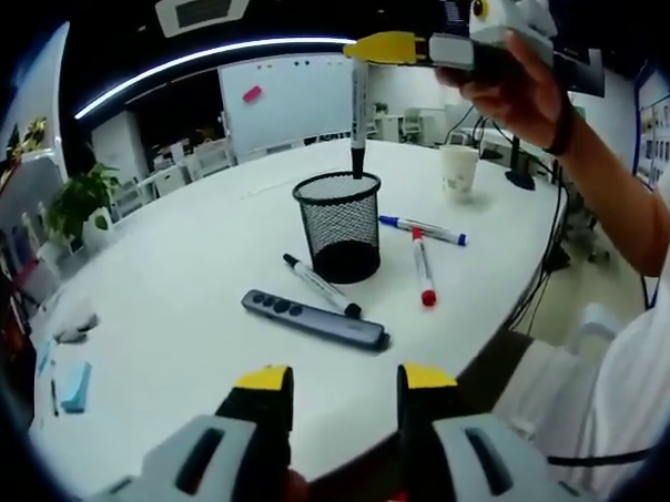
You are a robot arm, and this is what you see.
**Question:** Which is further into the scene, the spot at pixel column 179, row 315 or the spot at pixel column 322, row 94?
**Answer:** The spot at pixel column 322, row 94

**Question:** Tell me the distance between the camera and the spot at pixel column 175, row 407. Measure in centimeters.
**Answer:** 13.7 cm

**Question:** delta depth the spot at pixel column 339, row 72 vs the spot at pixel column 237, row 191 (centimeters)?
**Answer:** 58.8 cm

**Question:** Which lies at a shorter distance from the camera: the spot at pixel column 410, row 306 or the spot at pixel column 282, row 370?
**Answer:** The spot at pixel column 282, row 370

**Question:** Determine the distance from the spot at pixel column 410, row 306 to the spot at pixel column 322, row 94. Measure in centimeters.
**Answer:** 148.5 cm

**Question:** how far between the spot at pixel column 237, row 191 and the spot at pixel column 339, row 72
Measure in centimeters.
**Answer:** 120.3 cm

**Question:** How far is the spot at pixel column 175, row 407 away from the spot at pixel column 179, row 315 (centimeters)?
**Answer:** 12.8 cm

